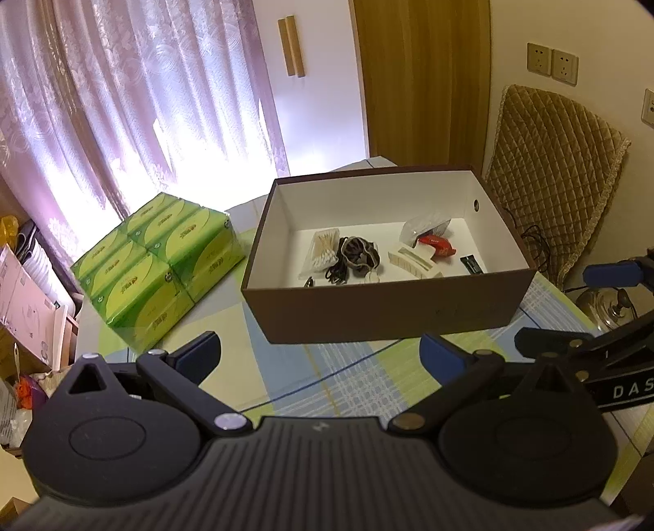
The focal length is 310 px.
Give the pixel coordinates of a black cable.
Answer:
(337, 272)

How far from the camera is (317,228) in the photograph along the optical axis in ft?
1.862

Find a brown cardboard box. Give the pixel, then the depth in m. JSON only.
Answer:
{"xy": [388, 315], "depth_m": 0.343}

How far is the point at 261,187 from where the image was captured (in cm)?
159.2

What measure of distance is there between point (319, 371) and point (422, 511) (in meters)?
0.349

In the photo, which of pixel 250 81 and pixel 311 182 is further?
pixel 250 81

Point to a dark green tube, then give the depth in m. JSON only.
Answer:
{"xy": [472, 264], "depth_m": 0.440}

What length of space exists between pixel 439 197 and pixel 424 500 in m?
0.524

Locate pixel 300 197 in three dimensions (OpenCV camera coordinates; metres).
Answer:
(-0.035, -0.109, 0.521)

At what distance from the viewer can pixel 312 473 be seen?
0.045 meters

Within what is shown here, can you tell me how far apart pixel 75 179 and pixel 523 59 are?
177.7 cm

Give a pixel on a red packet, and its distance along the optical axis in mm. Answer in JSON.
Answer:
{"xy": [440, 247], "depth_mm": 435}

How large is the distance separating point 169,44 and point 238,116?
19.87 inches

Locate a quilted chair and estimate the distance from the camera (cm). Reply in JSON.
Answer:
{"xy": [552, 180], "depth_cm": 65.1}

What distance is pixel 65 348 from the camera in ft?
2.898

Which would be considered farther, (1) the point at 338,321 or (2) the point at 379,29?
(2) the point at 379,29

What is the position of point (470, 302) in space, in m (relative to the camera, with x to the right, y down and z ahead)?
(0.174, 0.049, 0.322)

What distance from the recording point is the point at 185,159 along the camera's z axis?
1314mm

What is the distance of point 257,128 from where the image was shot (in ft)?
4.503

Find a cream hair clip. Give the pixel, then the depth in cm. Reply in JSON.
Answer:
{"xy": [413, 262], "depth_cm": 43.9}

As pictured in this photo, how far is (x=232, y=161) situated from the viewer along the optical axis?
1.430 m

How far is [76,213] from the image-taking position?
1.109 m

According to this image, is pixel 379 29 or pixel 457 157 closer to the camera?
pixel 379 29
